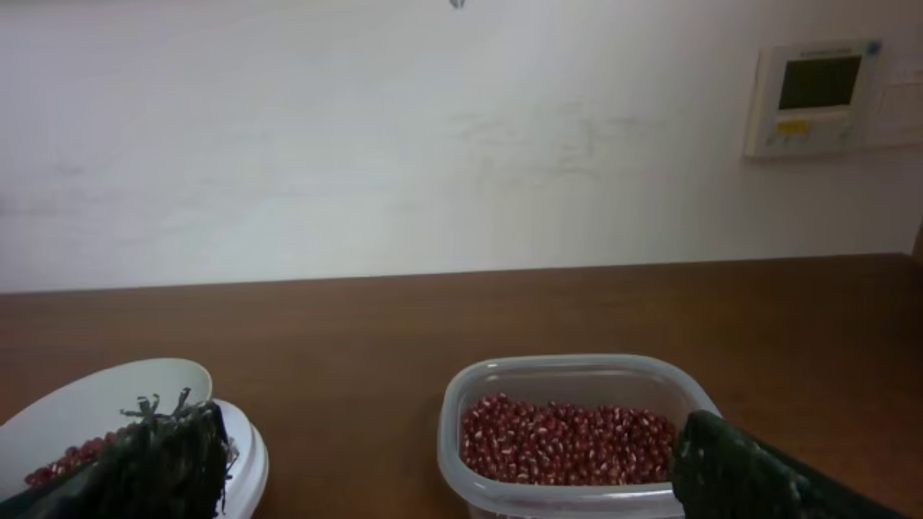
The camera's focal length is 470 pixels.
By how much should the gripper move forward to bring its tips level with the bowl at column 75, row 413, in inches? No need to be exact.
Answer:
7 in.
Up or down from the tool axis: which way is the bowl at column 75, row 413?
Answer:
Down.
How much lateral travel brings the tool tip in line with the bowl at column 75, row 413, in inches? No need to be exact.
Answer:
Left: 10 in.
